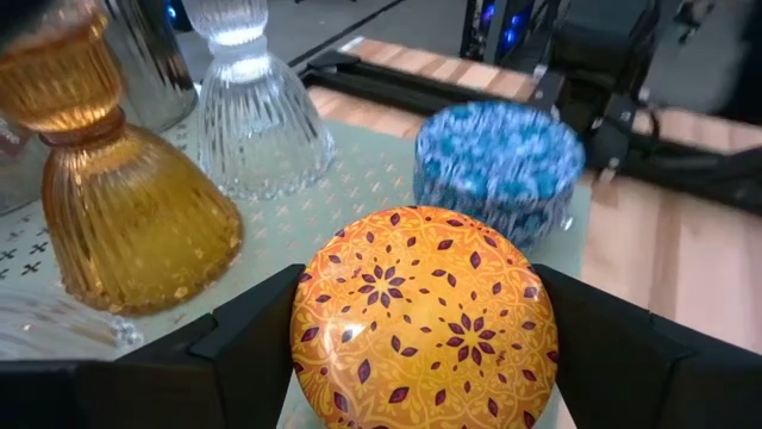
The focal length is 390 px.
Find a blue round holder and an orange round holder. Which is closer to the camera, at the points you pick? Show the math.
Blue round holder: pixel (499, 168), depth ~ 15.0 cm
Orange round holder: pixel (423, 315), depth ~ 9.2 cm
Compare the depths: 9.2 < 15.0
Closer: orange round holder
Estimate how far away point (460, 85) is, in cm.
55.6
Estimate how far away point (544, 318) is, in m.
0.09
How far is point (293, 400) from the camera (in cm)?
11.9
